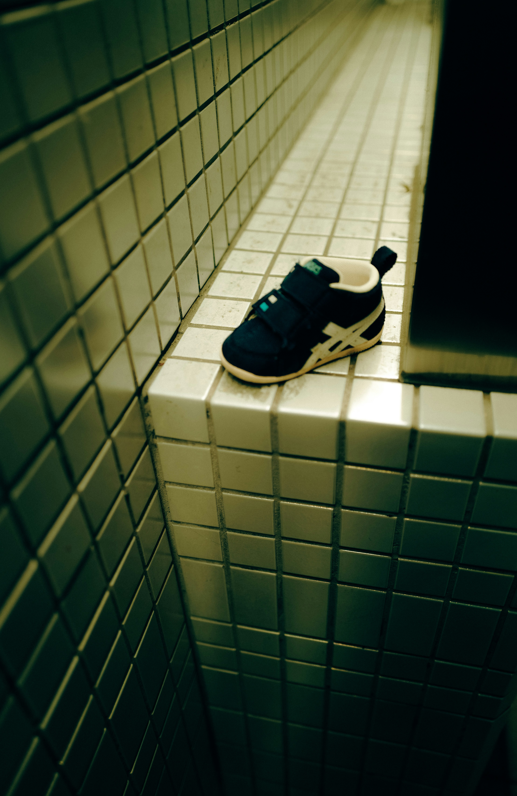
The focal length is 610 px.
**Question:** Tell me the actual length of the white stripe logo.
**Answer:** 0.075 m.

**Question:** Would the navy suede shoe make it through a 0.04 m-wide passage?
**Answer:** Nope.

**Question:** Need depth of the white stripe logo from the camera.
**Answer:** 0.469 m.

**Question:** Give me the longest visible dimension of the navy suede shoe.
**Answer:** 0.153 m.

